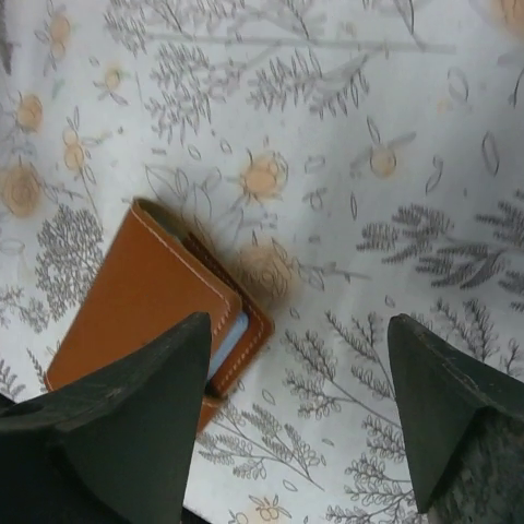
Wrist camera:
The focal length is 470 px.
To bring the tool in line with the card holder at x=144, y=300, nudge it left.
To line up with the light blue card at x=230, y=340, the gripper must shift left.
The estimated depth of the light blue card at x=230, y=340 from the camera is 17.7 cm.
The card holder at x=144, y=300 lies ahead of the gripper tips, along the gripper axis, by 2.9 cm.
